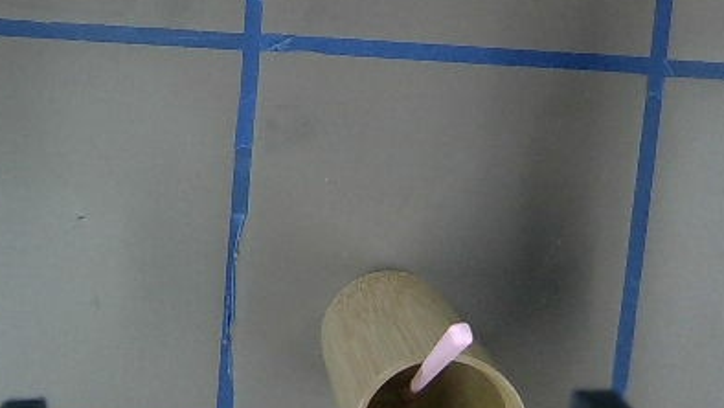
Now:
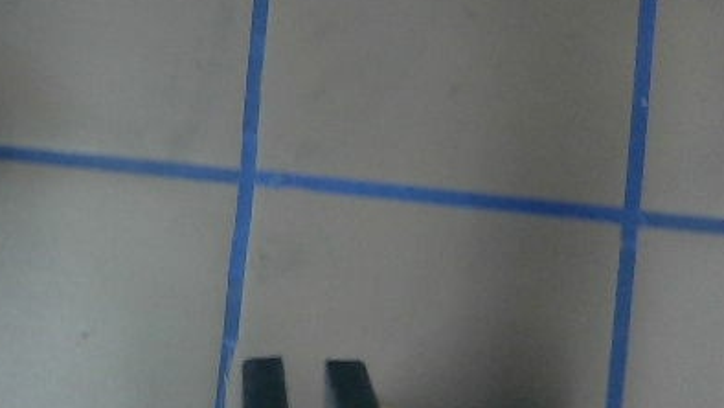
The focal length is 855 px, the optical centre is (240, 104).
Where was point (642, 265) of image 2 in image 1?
[666, 118]
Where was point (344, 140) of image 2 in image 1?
out of view
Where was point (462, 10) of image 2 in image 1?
out of view
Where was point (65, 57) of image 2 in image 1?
out of view
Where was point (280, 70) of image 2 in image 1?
out of view
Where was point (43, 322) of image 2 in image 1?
[33, 208]
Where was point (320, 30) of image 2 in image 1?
out of view
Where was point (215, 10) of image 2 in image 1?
out of view
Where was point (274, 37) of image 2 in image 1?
out of view
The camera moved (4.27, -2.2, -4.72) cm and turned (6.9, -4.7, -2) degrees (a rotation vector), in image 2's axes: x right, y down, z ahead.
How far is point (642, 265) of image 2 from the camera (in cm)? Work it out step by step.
In image 1: (666, 118)
Lens distortion: small
Without the rotation = (666, 118) rotated by (-6.9, 4.7, 2) degrees = (760, 242)
Disparity in x = 760 - 642 = 118 px
Pixels from centre = 760 - 240 = 520 px
Depth = (focal length × move right - pixels from centre × move ahead) / disparity = (855 × 4.27 - 520 × (-4.72)) / 118 = (3650.85 - (-2454.4)) / 118 = 6105.25 / 118 = 51.7 cm
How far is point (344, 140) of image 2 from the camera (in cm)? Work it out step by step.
In image 1: out of view, so can't triangulate
Depth by eye ≈ 53.1 cm
